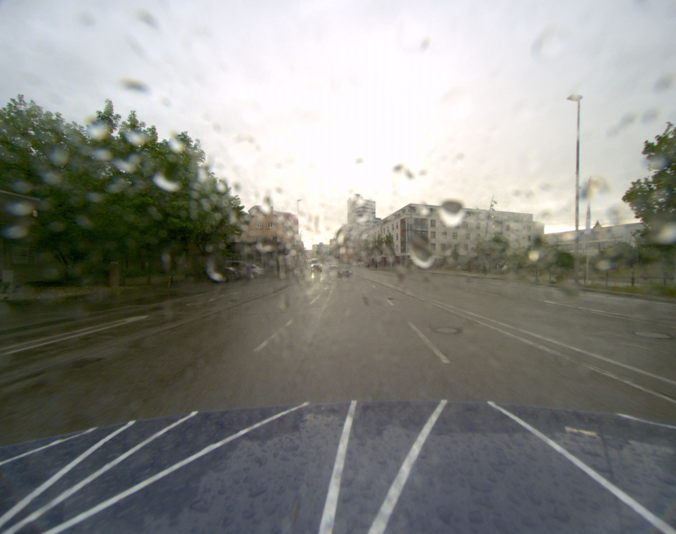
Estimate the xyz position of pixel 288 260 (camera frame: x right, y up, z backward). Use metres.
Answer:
(-9.34, 1.30, -51.70)

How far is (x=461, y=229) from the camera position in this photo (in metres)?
70.2

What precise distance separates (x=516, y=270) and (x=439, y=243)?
36501 mm

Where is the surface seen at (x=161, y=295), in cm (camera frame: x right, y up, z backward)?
(-918, -150, -1460)

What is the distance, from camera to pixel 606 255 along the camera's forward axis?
1900 inches

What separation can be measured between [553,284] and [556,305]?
7.86 meters

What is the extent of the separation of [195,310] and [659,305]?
1672cm

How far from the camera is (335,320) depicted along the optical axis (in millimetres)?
8121

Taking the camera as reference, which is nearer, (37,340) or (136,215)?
(37,340)

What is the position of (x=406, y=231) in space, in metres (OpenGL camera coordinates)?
(17.22, 8.83, -65.51)

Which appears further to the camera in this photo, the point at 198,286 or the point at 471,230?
the point at 471,230

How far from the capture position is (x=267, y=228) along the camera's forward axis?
5126 centimetres

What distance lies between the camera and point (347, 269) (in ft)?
99.7

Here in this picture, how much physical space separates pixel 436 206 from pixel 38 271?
2758 inches

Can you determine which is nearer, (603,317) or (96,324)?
(603,317)

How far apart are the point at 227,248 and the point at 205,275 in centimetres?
1227

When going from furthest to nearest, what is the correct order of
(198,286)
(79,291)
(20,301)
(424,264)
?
(424,264) > (198,286) > (79,291) > (20,301)

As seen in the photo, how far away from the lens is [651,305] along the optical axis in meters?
8.69

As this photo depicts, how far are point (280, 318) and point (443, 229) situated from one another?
67.6 m

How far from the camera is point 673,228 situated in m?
9.04

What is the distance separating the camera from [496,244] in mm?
38441

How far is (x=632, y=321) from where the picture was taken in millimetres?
6536

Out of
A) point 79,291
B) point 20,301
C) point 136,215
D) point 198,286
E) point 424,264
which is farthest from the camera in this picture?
point 424,264
